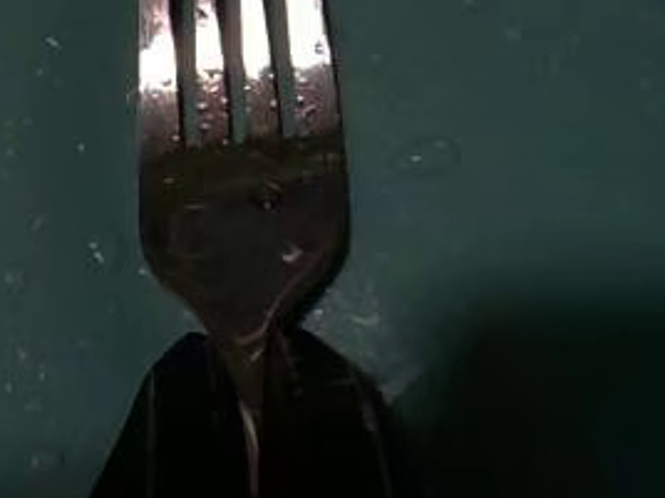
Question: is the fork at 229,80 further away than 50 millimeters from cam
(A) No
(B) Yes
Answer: (B) Yes

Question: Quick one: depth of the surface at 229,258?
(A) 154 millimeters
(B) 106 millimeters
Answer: (B) 106 millimeters

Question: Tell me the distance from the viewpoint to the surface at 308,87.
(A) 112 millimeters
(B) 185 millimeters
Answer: (A) 112 millimeters

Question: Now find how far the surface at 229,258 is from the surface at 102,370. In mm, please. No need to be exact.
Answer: 18 millimeters

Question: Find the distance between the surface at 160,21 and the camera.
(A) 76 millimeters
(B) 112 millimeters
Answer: (B) 112 millimeters

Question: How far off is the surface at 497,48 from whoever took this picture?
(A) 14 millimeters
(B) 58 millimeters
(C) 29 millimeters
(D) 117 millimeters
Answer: (D) 117 millimeters

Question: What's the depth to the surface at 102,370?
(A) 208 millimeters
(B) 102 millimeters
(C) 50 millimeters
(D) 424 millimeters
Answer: (B) 102 millimeters

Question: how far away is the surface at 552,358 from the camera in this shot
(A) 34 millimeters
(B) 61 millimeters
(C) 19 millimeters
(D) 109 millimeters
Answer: (D) 109 millimeters

